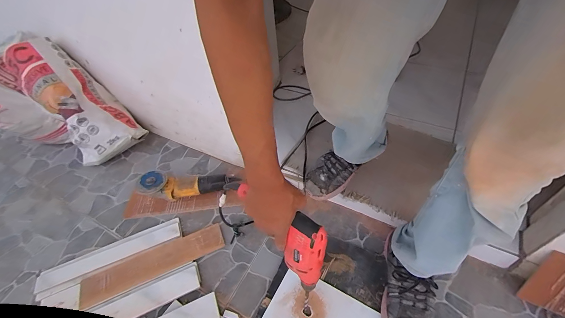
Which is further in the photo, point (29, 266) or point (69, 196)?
point (69, 196)

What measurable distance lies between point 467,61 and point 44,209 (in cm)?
163.8

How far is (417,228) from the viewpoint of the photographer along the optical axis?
52.1cm

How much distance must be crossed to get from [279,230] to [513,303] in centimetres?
62.2

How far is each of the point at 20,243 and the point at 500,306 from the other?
1.362 m

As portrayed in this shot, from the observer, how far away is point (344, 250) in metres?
0.738

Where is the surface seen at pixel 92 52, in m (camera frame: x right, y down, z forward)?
(-0.623, -0.349, 0.875)

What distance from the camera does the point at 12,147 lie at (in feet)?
3.842

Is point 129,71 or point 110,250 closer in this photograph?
point 110,250

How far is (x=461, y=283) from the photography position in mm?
666

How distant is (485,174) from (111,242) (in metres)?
0.953

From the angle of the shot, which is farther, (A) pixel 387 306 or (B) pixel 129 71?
(B) pixel 129 71

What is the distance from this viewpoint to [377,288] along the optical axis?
26.32 inches

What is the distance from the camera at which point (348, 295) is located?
2.169ft

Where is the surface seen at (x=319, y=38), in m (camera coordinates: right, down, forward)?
(0.047, -0.152, 0.339)

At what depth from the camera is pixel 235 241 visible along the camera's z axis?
78.4 centimetres

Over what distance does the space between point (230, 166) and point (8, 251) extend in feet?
2.368

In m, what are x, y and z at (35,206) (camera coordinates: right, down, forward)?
(-0.874, 0.168, 0.944)

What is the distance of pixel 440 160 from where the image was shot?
79.0cm

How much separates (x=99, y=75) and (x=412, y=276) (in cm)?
122.0

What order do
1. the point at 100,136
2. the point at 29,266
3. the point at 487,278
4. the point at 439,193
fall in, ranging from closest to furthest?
the point at 439,193 → the point at 487,278 → the point at 29,266 → the point at 100,136

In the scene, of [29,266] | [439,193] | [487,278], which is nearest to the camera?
[439,193]

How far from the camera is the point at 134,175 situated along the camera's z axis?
1015 millimetres
